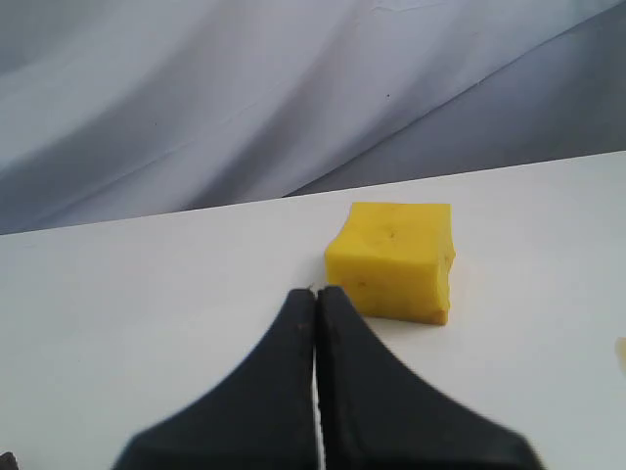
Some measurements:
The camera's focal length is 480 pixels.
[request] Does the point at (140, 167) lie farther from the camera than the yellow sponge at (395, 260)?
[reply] Yep
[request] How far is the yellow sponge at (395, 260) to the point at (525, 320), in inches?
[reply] My estimate is 5 in.
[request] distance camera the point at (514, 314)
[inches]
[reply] Around 15 in.
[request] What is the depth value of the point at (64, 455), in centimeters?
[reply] 33 cm or so.
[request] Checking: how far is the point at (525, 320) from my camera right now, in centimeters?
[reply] Roughly 38 cm from the viewpoint.
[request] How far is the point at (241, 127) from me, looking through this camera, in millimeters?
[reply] Somewhere near 970 mm.
